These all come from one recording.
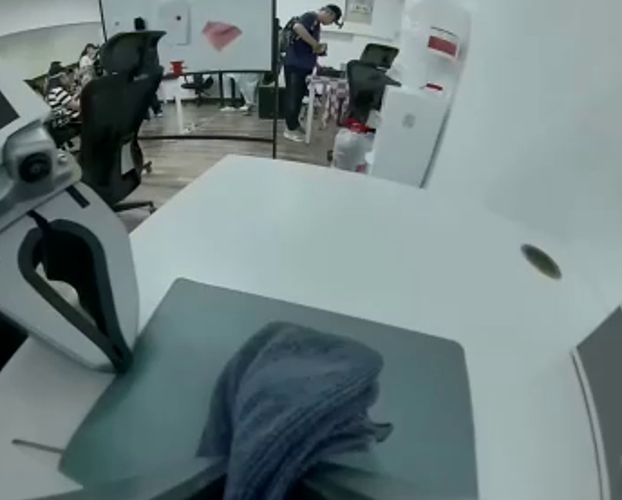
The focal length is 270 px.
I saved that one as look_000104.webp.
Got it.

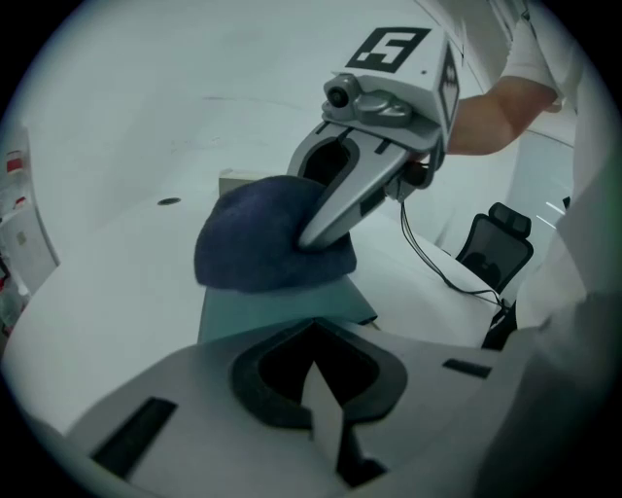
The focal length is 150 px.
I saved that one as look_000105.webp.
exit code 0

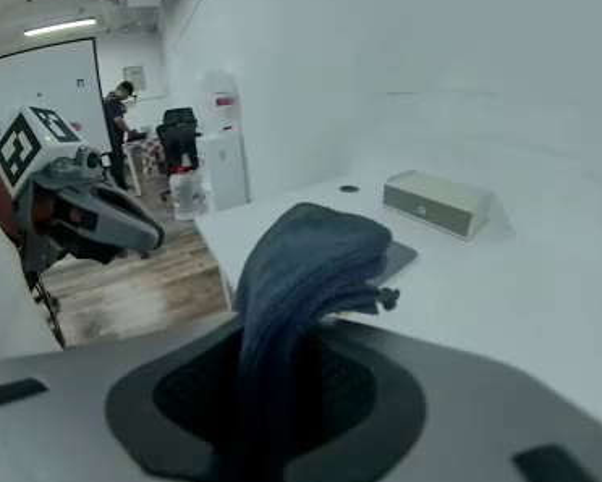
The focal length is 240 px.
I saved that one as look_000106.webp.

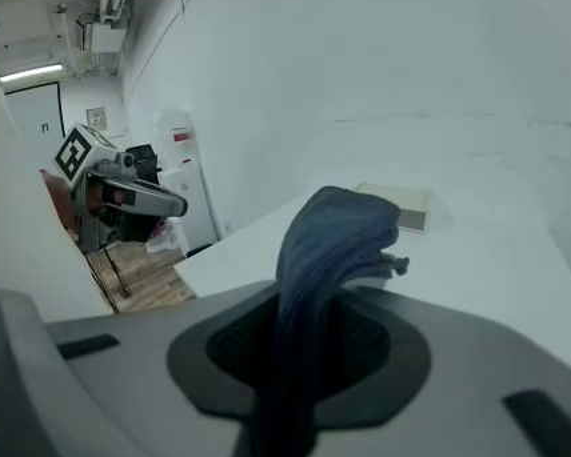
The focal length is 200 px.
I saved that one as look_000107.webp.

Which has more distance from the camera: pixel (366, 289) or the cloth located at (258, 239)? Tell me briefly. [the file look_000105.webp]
Pixel (366, 289) lies farther out.
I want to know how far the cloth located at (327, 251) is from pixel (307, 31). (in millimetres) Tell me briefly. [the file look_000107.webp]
Around 867 mm, point to point.
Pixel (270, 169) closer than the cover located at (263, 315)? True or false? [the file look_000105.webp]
False.
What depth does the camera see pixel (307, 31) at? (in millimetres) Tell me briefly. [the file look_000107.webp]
Close to 527 mm.
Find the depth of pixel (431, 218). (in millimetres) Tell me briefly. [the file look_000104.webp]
354 mm from the camera.
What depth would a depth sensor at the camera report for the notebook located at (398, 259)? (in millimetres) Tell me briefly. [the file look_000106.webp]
I'd say 456 mm.
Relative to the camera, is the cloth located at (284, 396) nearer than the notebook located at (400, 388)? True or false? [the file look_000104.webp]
True.
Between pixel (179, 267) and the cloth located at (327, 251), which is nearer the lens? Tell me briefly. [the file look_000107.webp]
That's the cloth located at (327, 251).
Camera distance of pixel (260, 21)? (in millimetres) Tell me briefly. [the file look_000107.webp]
Somewhere near 614 mm.
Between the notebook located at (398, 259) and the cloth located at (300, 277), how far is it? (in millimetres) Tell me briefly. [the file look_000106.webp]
Roughly 407 mm.
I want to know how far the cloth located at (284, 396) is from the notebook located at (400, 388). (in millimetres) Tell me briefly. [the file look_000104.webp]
Estimated: 92 mm.
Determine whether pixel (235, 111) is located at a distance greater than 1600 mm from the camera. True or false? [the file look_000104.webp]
True.
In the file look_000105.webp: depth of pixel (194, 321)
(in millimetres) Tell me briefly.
Pixel (194, 321) sits about 92 mm away.
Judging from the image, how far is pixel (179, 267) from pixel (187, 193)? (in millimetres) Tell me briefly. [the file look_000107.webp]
I'd say 1111 mm.
